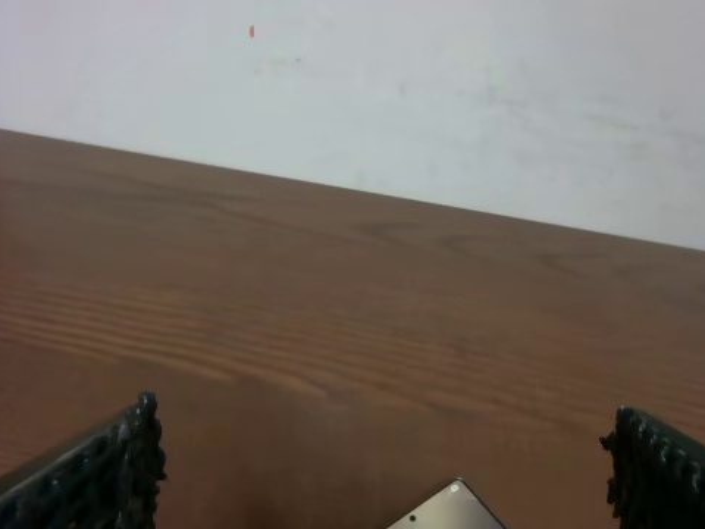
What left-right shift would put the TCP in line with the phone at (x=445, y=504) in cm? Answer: 2.6 centimetres to the right.
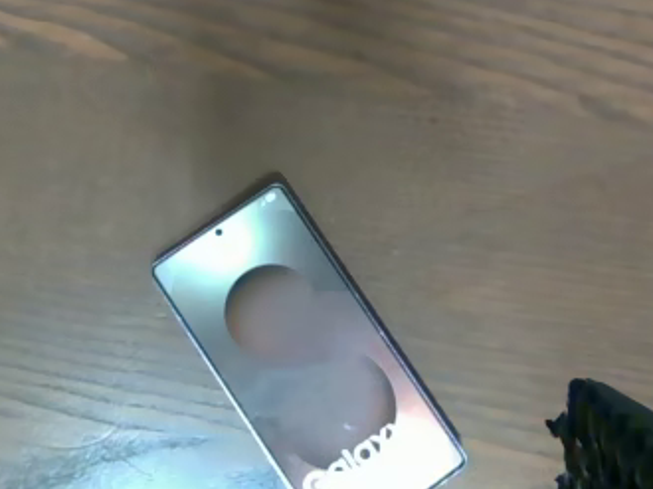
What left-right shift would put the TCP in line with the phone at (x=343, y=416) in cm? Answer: 3.2 centimetres to the right.
